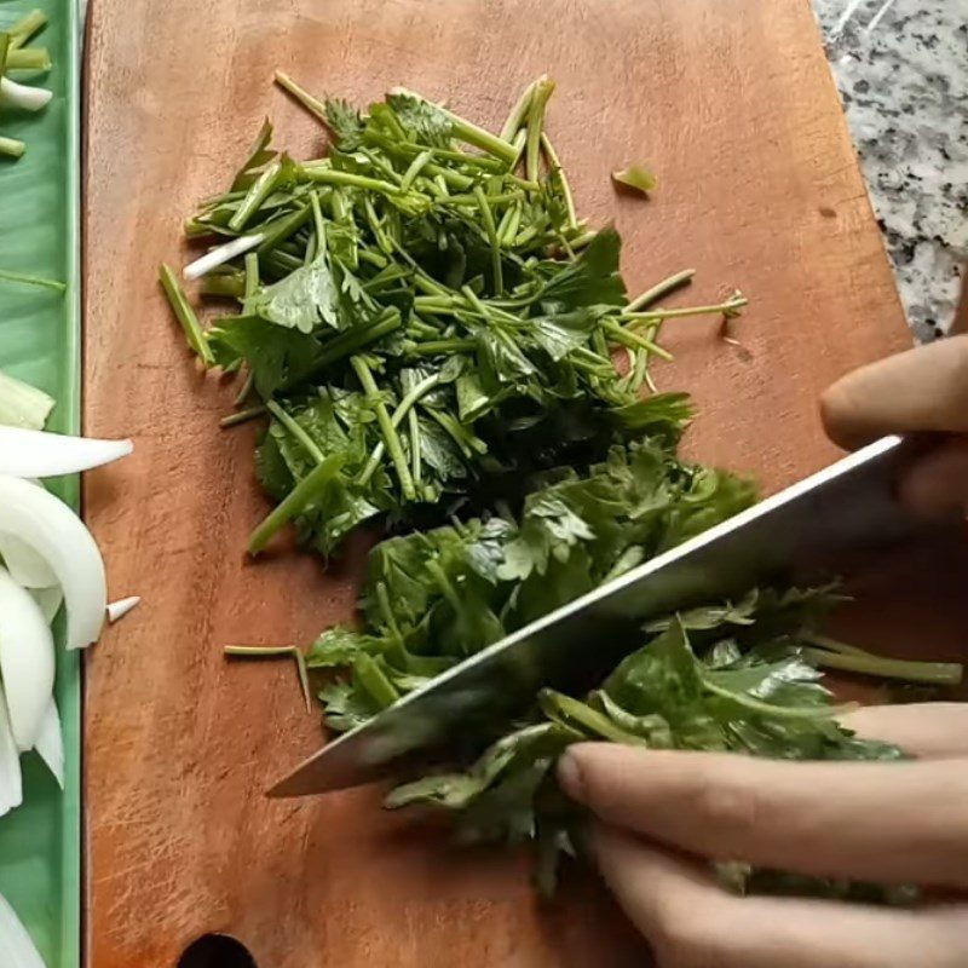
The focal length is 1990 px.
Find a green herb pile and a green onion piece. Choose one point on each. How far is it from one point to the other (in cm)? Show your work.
Green herb pile: pixel (488, 444), depth ≈ 46.6 cm
Green onion piece: pixel (536, 127), depth ≈ 51.1 cm
Gap in the image plane ≈ 8.3 cm
Depth gap = 51.1 - 46.6 = 4.5 cm
Distance = √(gap in the image plane² + depth gap²) = √(8.3² + 4.5²) = 9.4 cm
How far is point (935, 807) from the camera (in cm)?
37.3
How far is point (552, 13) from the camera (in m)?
0.531
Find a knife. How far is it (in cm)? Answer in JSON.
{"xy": [622, 611], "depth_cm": 43.8}
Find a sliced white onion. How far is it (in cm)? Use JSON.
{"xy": [52, 743], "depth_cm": 43.6}
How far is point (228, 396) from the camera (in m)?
0.474
